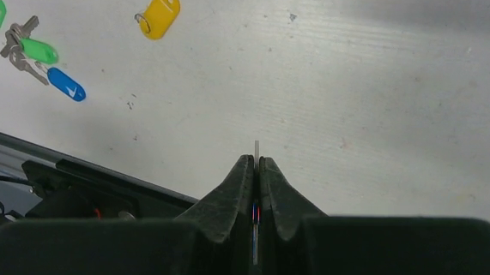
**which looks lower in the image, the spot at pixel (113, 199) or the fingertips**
the spot at pixel (113, 199)

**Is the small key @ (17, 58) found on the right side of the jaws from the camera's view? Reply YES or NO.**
NO

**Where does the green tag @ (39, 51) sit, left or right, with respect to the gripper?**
left

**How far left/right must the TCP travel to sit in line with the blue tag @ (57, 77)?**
left 21.9 cm

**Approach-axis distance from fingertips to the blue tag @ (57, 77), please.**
18.6 cm

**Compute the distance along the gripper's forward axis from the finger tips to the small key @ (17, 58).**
21.1 cm

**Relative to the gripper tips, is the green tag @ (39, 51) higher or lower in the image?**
higher

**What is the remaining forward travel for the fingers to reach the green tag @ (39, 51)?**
19.8 cm

